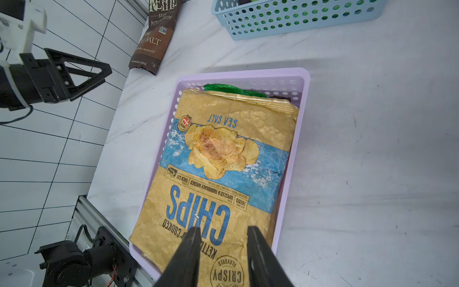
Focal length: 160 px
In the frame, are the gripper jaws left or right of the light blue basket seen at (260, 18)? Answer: left
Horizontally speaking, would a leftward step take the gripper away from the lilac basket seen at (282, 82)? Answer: yes
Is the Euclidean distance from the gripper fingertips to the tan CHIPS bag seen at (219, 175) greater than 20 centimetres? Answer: no
